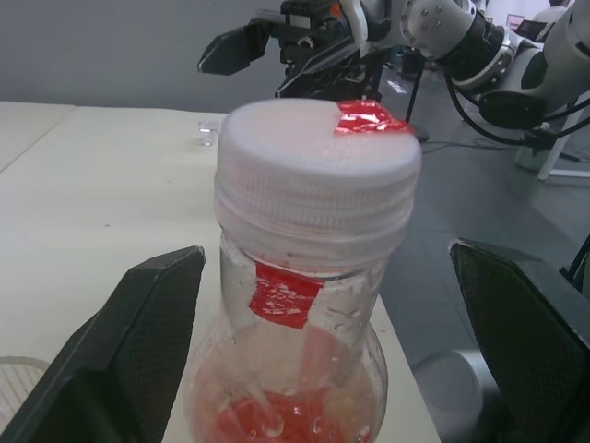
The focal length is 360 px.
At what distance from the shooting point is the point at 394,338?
26.5 cm

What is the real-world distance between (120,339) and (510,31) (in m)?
0.41

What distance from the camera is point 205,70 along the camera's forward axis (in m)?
0.28

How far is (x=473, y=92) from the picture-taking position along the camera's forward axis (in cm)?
35.6

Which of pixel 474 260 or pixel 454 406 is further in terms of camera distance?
pixel 454 406

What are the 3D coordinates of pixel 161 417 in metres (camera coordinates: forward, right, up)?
(0.069, -0.026, -0.038)

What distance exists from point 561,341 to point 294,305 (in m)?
0.05

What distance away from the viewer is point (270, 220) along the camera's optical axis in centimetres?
6.6

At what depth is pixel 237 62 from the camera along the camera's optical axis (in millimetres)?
300

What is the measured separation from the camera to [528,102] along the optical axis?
33.0 centimetres

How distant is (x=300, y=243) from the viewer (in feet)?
0.22

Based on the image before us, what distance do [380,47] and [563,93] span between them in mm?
165

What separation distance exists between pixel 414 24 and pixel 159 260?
31.8 cm

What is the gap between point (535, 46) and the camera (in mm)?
324

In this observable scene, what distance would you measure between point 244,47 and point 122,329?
0.29 m

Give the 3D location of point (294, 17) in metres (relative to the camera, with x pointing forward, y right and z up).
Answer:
(0.285, 0.000, 0.160)

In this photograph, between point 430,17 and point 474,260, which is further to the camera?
point 430,17

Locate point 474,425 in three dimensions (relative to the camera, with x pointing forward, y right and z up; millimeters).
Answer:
(330, 165, -187)

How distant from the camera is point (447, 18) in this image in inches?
12.07

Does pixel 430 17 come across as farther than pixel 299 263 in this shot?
Yes

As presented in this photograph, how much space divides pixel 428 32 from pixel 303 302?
0.32 m
